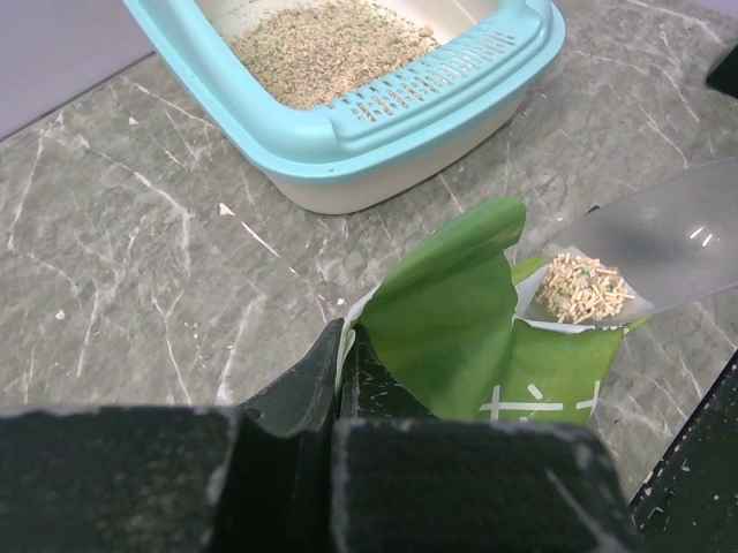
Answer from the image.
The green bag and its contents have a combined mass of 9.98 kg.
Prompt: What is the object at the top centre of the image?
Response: A cat litter box

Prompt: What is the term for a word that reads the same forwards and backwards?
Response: A palindrome

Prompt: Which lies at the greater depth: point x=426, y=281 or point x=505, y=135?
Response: Point x=505, y=135.

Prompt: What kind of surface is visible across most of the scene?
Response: A grey, marble-patterned surface with white veins

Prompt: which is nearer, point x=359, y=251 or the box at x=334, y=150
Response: The box at x=334, y=150.

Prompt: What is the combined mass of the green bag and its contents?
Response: The combined mass is 9.98 kg.

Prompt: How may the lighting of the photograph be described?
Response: The scene is brightly and fairly evenly lit, with small glare spots on the clear plastic.

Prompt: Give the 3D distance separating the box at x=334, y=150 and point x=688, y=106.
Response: Roughly 39.9 centimeters.

